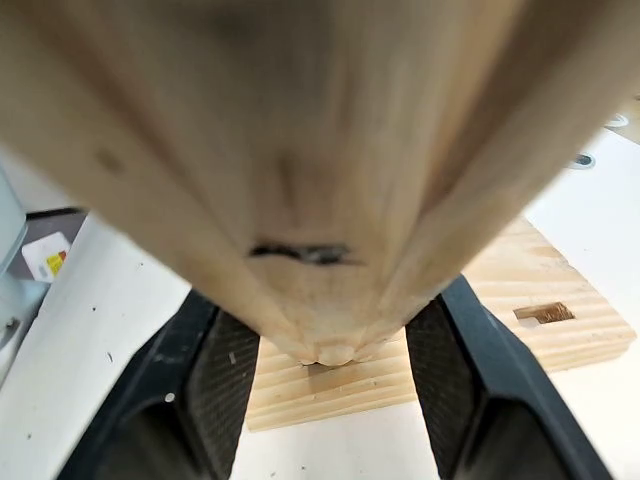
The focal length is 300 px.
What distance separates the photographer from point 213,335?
0.060 meters

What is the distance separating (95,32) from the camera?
0.093ft

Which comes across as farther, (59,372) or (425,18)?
(59,372)

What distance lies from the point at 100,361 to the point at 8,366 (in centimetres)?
7.8

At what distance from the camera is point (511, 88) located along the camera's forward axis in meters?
0.034

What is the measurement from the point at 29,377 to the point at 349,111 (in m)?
0.278

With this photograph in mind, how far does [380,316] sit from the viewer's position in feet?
0.222

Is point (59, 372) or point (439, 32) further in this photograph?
point (59, 372)

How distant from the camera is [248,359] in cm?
7.6

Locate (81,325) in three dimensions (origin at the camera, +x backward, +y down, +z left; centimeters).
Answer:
(-22.4, 5.7, 18.1)

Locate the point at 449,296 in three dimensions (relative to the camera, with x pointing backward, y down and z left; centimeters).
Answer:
(-6.6, 1.1, -2.6)

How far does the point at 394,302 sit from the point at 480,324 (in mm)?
17

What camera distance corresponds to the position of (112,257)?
0.277m

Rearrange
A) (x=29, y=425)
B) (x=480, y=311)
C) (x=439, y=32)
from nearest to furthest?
(x=439, y=32) < (x=480, y=311) < (x=29, y=425)

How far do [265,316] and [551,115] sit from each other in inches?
2.34

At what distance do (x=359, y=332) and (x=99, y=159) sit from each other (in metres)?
0.059

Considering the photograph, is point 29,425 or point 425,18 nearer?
point 425,18

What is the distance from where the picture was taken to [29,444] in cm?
17.0

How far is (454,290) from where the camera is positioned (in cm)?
6.8

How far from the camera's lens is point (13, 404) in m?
0.187

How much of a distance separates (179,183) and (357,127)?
0.024 meters

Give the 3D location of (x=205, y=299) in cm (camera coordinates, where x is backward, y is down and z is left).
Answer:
(-6.5, 1.1, 2.6)

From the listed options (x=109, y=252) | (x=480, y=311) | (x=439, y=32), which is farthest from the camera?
(x=109, y=252)
